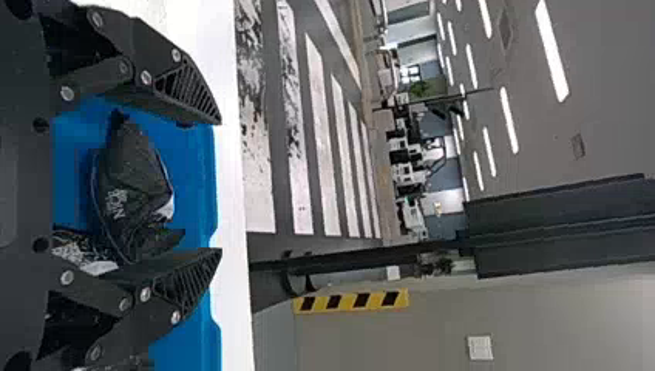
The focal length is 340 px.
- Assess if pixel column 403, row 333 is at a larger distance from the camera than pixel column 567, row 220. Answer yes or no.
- Yes
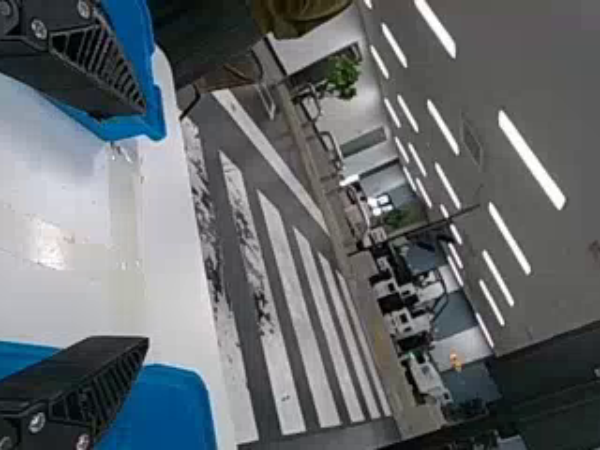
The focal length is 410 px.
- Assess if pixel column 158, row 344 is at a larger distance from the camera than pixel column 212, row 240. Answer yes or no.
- No
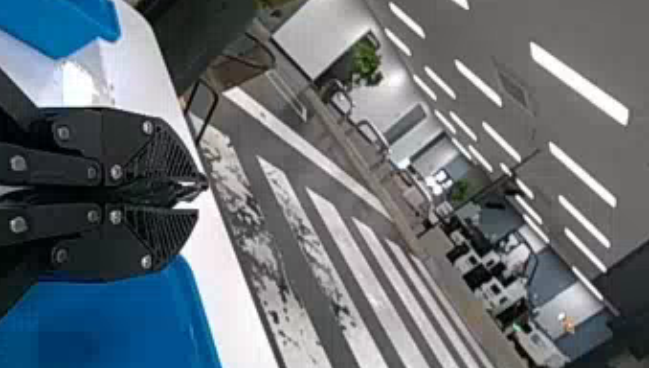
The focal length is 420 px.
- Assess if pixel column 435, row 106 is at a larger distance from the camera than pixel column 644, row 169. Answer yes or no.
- Yes
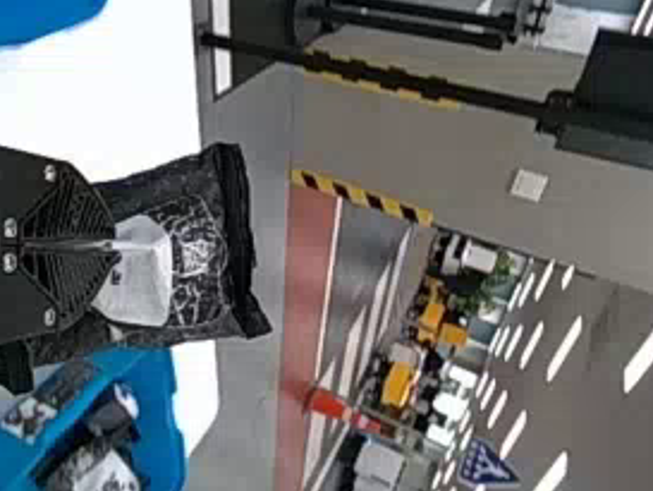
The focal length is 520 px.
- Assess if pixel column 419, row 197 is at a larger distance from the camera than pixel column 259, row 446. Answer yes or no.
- No
